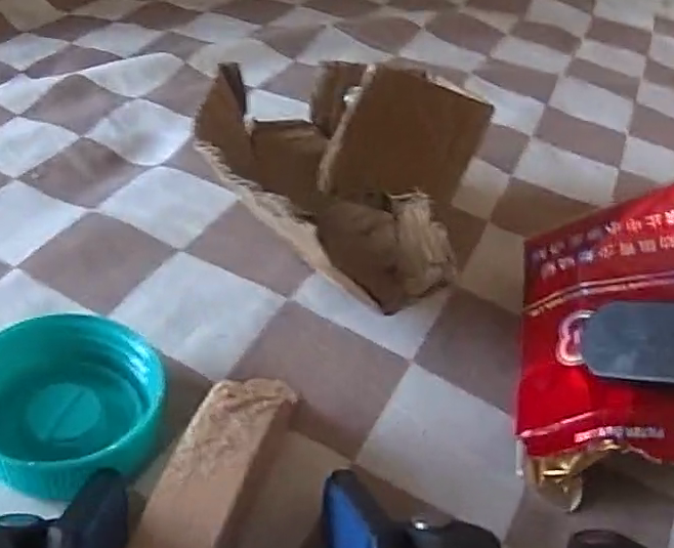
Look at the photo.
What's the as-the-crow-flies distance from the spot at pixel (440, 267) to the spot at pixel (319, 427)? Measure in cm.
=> 5 centimetres
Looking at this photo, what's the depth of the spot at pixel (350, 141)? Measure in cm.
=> 21 centimetres
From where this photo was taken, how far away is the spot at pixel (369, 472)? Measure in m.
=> 0.18 metres
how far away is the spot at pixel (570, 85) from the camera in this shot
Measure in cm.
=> 37 centimetres
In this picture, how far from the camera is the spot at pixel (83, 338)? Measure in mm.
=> 184 millimetres
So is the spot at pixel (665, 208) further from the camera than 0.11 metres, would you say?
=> Yes
